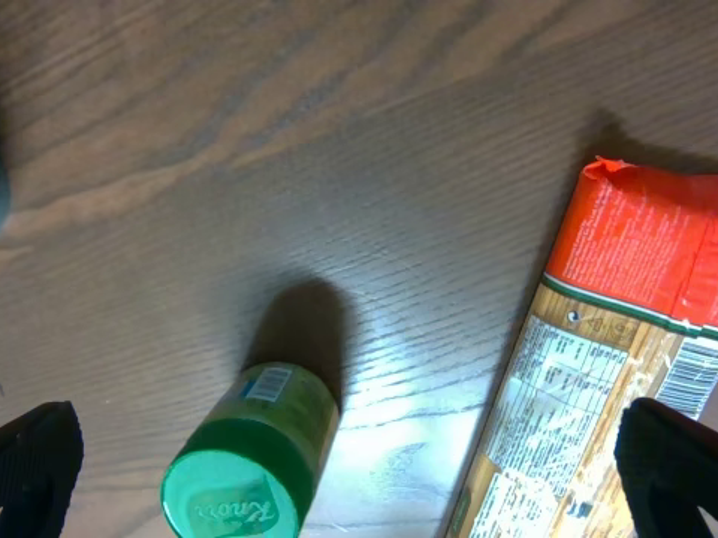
Input: Taking depth into account, what's the distance between point (623, 449) and point (17, 269) (centimetres)? Round it. Answer in a sentence.
Output: It's about 34 centimetres.
Input: What's the distance to point (395, 229) from the camera position (centimetres)? Round it. Tell me briefly.
Output: Depth: 25 centimetres.
Input: how far away is point (17, 269) from the camera in this shot
Report lengths in centimetres. Round it. Tell me briefly.
Output: Maybe 30 centimetres.
Input: Judging from the image, how far is point (246, 50) from point (395, 229) (centimetres)? Round it. Tell me briefly.
Output: Best guess: 11 centimetres.
Input: What depth does the camera see point (310, 336) at (centimetres)? Round it. Tell me briefly.
Output: About 27 centimetres from the camera.
Input: Which one is farther, camera-wise: point (246, 50) or point (626, 461)? Tell me briefly.
Output: Point (246, 50), I'd say.
Input: How far do you reckon point (310, 336) is from point (148, 130) (centimetres)? Round it. Tell me briefly.
Output: Somewhere around 14 centimetres.
